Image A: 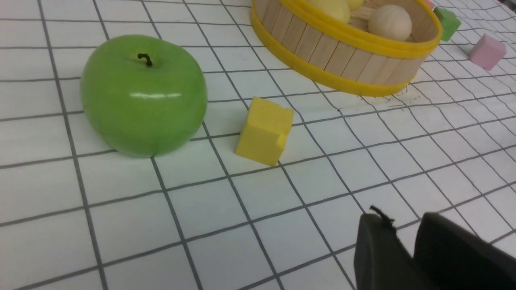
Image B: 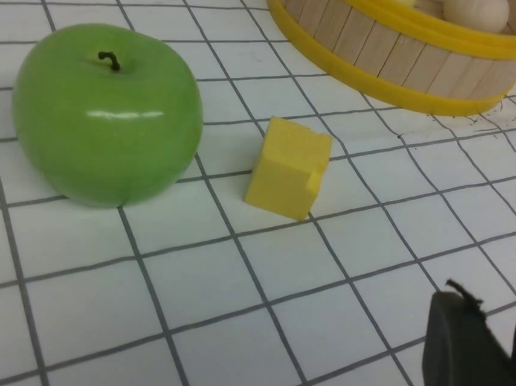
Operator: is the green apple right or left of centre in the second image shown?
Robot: left
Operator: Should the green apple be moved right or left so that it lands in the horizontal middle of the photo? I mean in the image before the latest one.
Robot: right
